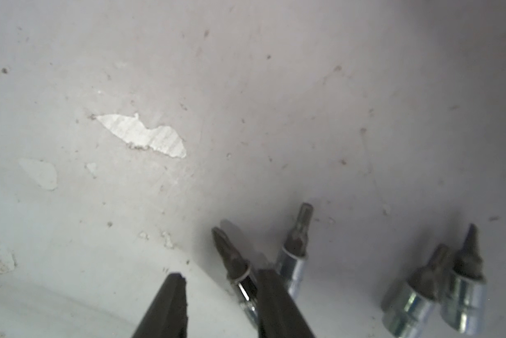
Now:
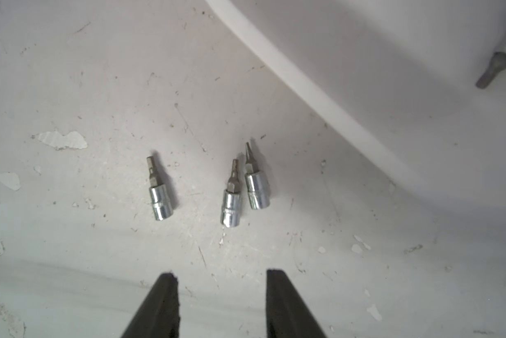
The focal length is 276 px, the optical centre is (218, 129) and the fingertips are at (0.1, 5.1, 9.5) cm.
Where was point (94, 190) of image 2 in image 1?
[181, 223]
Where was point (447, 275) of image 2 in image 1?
out of view
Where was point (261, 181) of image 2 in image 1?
[480, 294]
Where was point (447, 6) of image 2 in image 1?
out of view
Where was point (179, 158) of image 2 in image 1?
[338, 213]
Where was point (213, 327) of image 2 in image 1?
out of view
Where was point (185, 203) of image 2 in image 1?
[324, 278]
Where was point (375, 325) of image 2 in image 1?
out of view
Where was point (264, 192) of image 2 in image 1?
[479, 314]
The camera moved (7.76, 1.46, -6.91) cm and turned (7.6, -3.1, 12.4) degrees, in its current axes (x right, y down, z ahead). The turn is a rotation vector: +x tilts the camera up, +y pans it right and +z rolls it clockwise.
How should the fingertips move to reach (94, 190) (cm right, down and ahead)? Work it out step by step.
Match in image 1: (181, 223)
Lens distortion: small
Without the rotation = (181, 223) rotated by (-7.6, 3.1, -12.4) degrees = (221, 270)
Parallax in x = 221 - 94 = 127 px
Pixels from centre = 221 - 218 = 3 px
Depth = (focal length * move right - pixels from centre * move ahead) / parallax = (276 * 7.76 - 3 * (-6.91)) / 127 = (2141.76 - (-20.73)) / 127 = 2162.49 / 127 = 17.0 cm
Right of the camera ≈ -7.6 cm
Down from the camera ≈ 3.5 cm
Offset = (right, down, depth) - fingertips = (-7.6, 3.5, 17.0) - (0.1, 5.1, 9.5) = (-7.7, -1.6, 7.5) cm
Between the fingers? no
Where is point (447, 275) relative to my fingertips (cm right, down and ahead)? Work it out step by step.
Match in image 1: out of view, so can't triangulate
Depth by eye ≈ 14.7 cm
Right of the camera ≈ 12.2 cm
Down from the camera ≈ 7.3 cm
Offset = (right, down, depth) - fingertips = (12.2, 7.3, 14.7) - (0.1, 5.1, 9.5) = (12.1, 2.2, 5.2) cm
Between the fingers? no
